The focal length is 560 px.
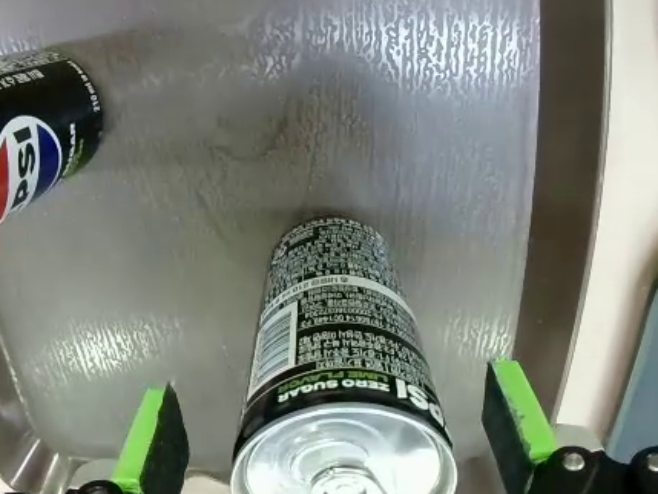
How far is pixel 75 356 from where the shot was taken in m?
0.242

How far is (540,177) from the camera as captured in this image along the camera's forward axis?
211 mm

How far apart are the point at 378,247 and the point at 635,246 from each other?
0.420 feet

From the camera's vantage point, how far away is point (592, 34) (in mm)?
173

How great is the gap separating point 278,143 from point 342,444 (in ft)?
0.411

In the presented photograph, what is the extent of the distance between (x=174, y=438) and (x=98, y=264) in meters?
0.123

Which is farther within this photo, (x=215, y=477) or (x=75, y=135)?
(x=215, y=477)

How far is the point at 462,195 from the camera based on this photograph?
214 mm

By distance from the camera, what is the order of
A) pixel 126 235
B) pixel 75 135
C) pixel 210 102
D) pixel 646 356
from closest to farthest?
pixel 75 135 → pixel 210 102 → pixel 126 235 → pixel 646 356

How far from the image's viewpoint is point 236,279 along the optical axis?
0.741ft

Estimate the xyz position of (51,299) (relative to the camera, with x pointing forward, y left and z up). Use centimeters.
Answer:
(22.9, 12.5, -2.5)

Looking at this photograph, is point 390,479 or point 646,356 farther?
point 646,356

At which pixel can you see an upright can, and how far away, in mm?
(341, 421), 105 mm

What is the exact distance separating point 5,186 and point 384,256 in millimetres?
120

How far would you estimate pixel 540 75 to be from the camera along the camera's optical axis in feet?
0.640

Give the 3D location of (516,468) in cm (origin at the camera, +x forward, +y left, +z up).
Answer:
(10.3, -3.8, -4.5)

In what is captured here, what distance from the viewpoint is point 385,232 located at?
0.219 m

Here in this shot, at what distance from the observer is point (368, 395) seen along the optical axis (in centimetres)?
10.7
